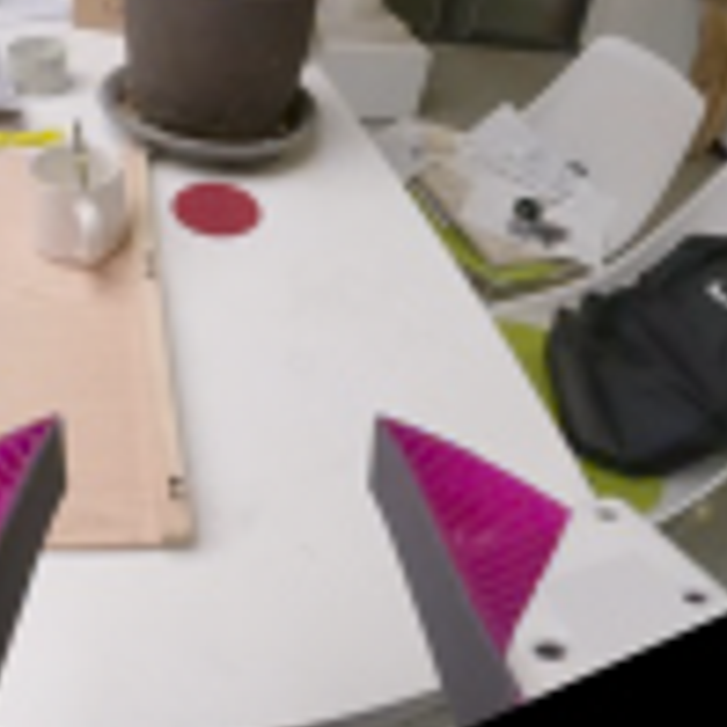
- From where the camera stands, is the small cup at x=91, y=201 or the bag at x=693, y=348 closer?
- The nearer one is the small cup.
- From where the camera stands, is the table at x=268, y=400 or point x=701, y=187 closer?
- The nearer one is the table at x=268, y=400.
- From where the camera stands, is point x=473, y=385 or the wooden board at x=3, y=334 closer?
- The nearer one is the wooden board at x=3, y=334.
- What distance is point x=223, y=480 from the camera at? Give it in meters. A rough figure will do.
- Point x=223, y=480 sits about 0.43 meters away.
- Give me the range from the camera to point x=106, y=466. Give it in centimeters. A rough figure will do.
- The depth is 40 centimeters.
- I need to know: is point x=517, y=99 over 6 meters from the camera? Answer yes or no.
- no
